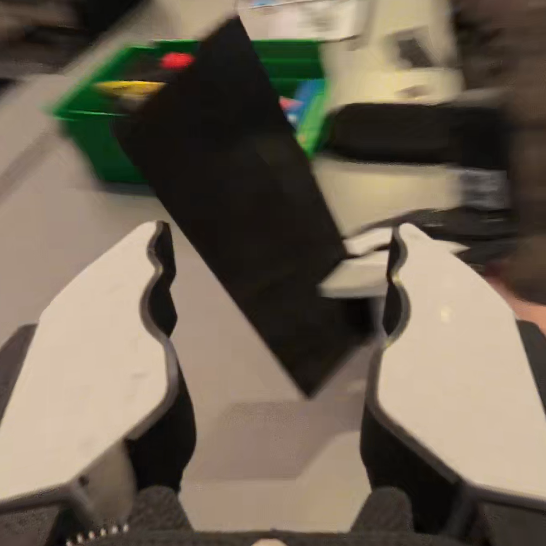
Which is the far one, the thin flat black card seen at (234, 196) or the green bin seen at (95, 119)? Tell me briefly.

I think the green bin.

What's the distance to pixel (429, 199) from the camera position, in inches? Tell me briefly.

Roughly 19 in.

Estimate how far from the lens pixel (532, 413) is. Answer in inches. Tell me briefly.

Approximately 3 in.

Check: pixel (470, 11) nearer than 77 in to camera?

no

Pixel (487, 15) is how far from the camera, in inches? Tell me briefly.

102 in, roughly.

